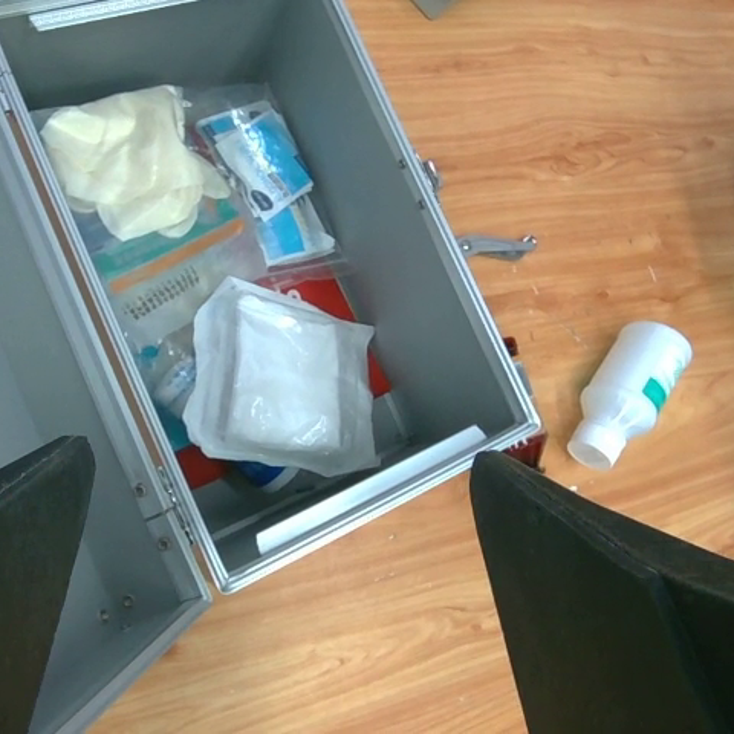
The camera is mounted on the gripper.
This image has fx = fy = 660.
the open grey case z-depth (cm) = 33.8
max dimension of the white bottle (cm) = 10.5
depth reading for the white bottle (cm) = 40.5
